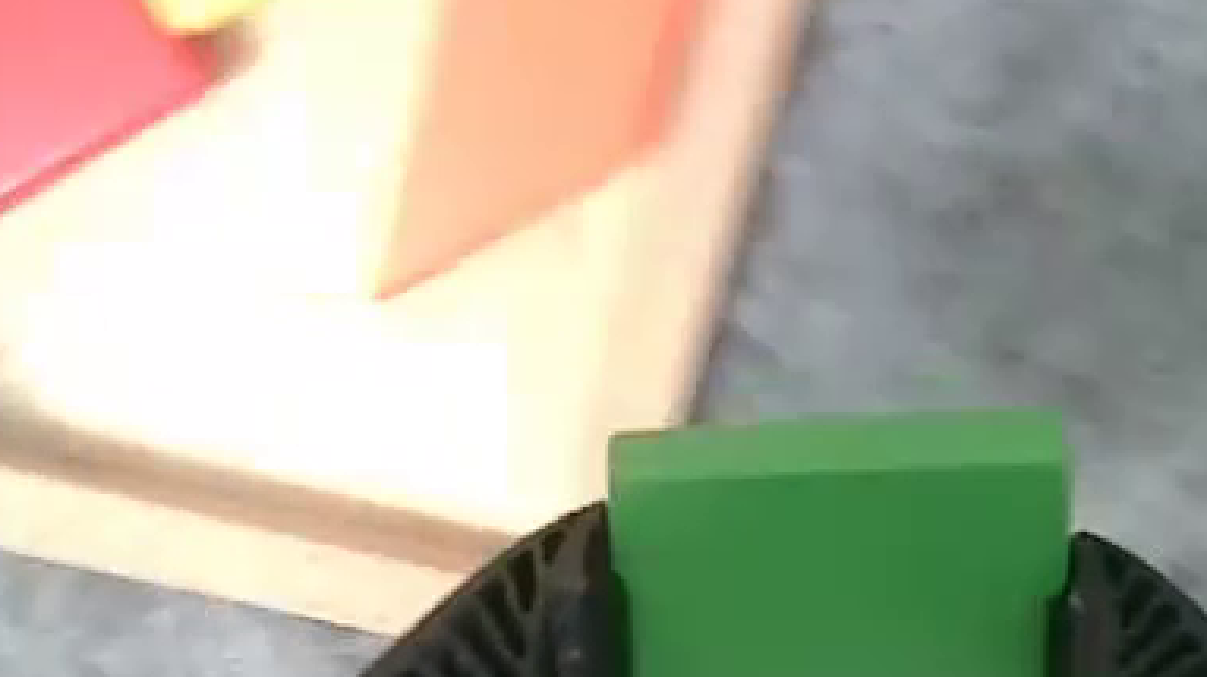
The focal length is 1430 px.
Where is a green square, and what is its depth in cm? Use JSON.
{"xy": [843, 580], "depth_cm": 12.4}
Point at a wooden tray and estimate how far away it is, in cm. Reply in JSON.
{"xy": [436, 420], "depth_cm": 17.5}
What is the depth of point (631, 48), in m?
0.16
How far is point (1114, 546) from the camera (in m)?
0.13
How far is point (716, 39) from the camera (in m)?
0.16
